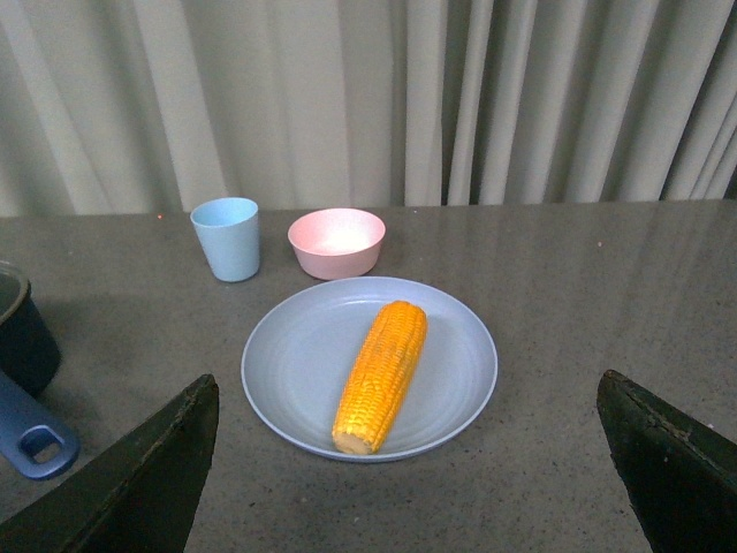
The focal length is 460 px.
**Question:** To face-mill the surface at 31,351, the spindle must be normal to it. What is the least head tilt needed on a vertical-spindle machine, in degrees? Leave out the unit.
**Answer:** 87

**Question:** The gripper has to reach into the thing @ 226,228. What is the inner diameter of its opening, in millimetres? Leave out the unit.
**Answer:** 68

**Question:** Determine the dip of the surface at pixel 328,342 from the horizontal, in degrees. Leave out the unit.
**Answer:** 2

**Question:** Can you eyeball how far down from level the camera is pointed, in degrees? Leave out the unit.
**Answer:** 33

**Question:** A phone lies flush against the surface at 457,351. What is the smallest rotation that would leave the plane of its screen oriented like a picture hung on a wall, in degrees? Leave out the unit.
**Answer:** 70

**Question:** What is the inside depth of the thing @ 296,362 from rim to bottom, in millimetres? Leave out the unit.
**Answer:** 24

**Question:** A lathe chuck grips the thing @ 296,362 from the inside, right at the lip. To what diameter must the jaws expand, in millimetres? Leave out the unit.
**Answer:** 211

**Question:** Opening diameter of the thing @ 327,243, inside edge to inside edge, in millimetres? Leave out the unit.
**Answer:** 107

